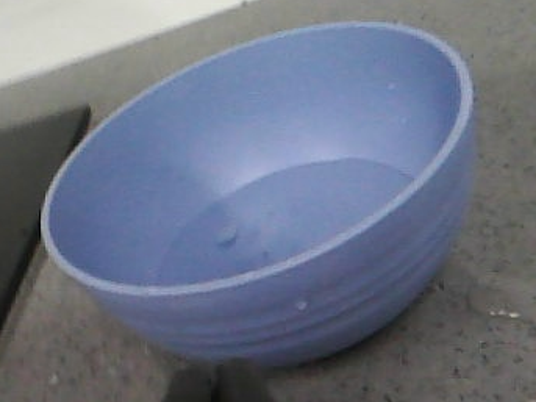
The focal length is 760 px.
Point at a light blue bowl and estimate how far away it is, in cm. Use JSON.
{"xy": [268, 204], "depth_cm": 32.6}
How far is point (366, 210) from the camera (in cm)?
29.8
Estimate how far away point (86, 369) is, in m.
0.308
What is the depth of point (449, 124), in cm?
25.4
